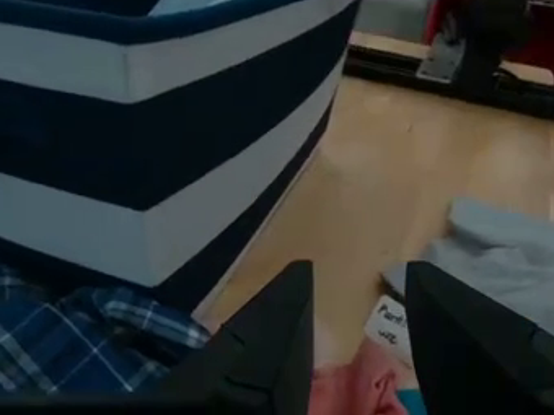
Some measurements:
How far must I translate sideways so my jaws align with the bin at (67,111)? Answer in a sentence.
The lateral shift required before the jaws line up with the bin at (67,111) is 119 mm to the left.

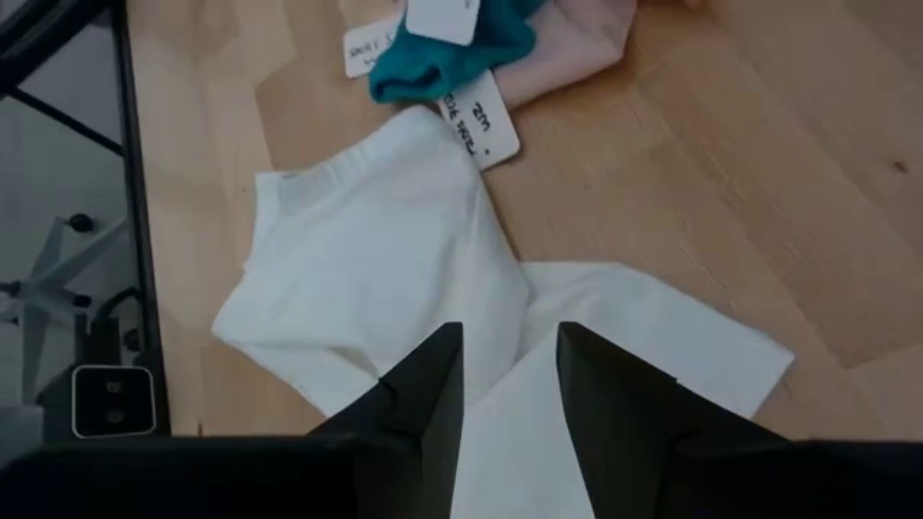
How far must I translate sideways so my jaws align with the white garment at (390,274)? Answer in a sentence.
The lateral shift required before the jaws line up with the white garment at (390,274) is 47 mm to the left.

